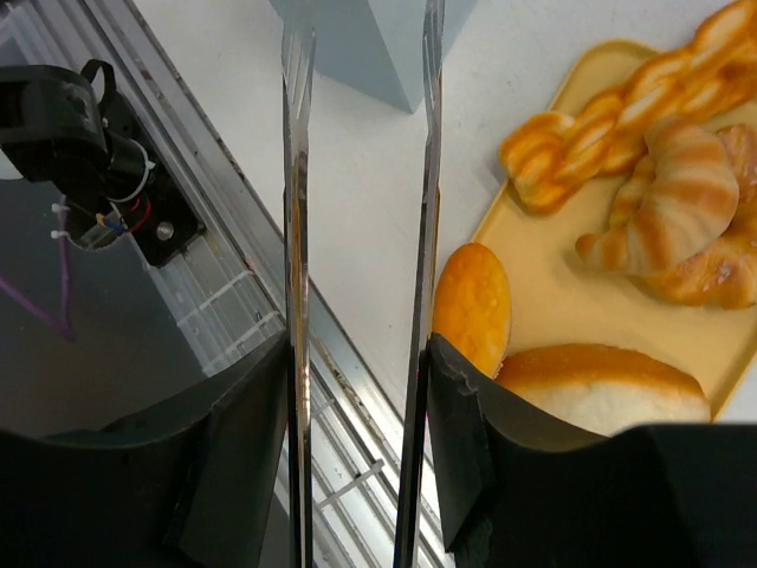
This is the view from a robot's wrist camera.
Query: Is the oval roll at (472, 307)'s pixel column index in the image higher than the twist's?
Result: no
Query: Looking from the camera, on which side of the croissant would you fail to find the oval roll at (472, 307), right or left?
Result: right
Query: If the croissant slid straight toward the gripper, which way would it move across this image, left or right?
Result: left
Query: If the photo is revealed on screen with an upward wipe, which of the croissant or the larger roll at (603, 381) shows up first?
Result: the larger roll
